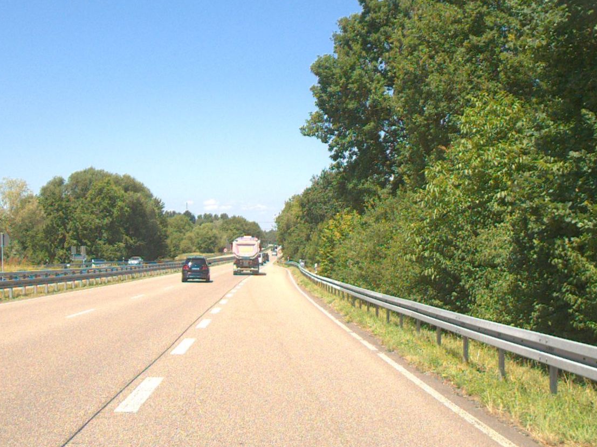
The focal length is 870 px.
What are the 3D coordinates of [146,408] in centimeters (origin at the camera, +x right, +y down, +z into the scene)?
(-161, 187, 909)

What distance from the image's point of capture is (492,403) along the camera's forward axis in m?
9.45

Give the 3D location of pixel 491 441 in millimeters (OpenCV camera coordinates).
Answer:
(1698, 1836, 7721)

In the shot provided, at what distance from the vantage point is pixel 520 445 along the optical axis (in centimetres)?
759

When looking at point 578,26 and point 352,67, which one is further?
point 352,67

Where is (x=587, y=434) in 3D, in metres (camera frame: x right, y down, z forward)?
(2.44, 1.70, 7.45)

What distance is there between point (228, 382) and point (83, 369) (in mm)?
2479

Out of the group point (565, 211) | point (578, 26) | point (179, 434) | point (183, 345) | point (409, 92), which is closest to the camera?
point (179, 434)

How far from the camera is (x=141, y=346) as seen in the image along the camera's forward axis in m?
16.2

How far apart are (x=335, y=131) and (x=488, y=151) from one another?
68.9 feet

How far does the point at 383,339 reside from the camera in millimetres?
16913

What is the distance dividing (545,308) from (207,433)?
751cm

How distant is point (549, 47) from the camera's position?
13191 millimetres

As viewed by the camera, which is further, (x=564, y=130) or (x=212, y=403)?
(x=564, y=130)

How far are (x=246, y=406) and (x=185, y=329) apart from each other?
10.9m

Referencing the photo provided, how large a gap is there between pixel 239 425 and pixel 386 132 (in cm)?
2996

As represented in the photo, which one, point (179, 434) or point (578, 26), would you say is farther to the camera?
point (578, 26)

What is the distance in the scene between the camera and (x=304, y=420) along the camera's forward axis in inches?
339

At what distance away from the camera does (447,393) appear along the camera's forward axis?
34.5 feet

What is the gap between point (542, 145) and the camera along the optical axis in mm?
13588

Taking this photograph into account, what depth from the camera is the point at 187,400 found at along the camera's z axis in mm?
9735

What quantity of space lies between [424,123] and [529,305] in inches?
449

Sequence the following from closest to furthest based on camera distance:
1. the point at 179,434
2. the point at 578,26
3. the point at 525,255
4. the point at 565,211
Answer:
the point at 179,434 → the point at 565,211 → the point at 578,26 → the point at 525,255
